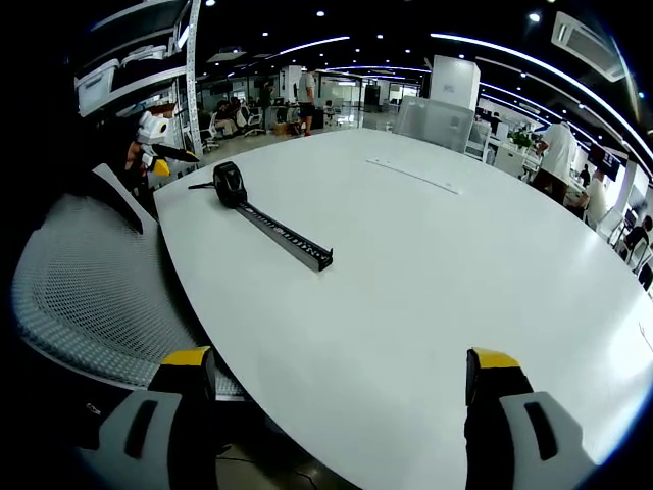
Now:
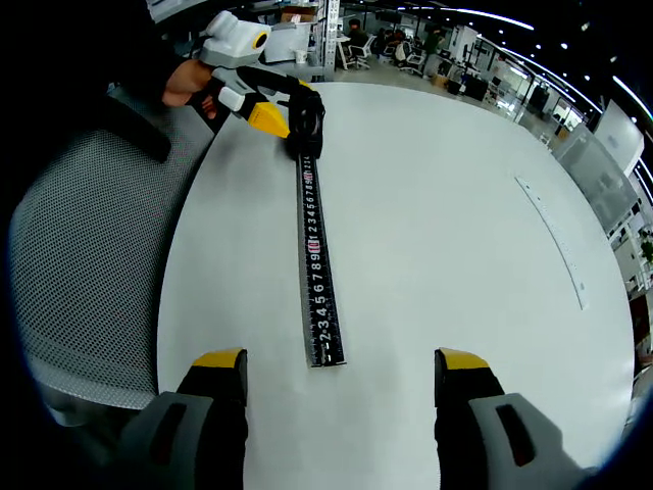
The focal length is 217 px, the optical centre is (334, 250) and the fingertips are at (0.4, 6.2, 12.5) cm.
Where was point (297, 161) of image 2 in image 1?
[237, 208]
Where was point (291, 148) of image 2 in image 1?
[227, 202]
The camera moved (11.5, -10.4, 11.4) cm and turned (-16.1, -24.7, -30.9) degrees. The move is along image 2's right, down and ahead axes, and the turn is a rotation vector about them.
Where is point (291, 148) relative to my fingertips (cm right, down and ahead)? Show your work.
Match in image 1: (227, 202)
Lens distortion: too large to triangulate
Depth ≈ 26.7 cm
Right of the camera ≈ -5.9 cm
Down from the camera ≈ -13.8 cm
From the fingertips = (right, down, depth) - fingertips = (-5.9, -13.8, 26.7) - (0.4, 6.2, 12.5) = (-6.3, -20.0, 14.2) cm
Between the fingers? no
